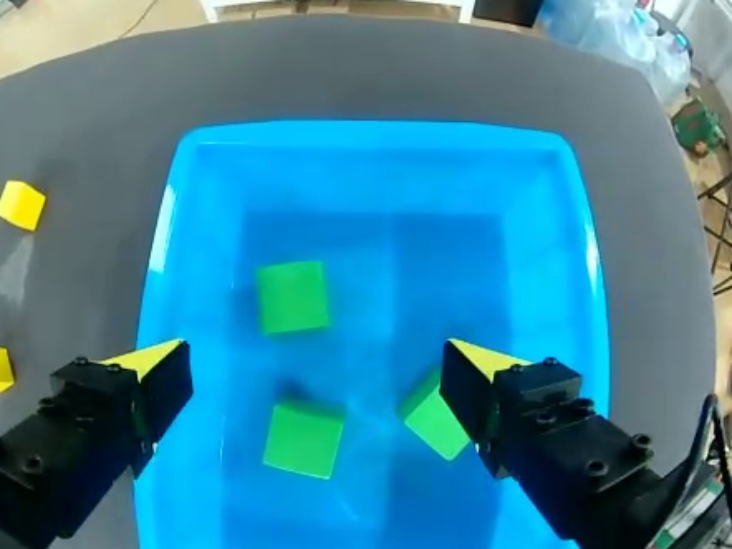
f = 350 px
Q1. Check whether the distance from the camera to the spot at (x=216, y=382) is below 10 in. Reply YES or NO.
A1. YES

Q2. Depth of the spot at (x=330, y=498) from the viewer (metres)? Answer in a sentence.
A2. The distance from the camera to the spot at (x=330, y=498) is 0.156 m.

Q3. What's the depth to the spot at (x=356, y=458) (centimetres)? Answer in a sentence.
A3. The range from the camera to the spot at (x=356, y=458) is 16.1 cm.

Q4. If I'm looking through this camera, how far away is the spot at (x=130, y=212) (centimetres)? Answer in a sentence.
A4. The distance from the camera to the spot at (x=130, y=212) is 19.1 cm.

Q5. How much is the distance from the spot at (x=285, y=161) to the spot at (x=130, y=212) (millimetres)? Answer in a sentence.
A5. Taking depth into account, the spot at (x=285, y=161) and the spot at (x=130, y=212) are 135 mm apart.

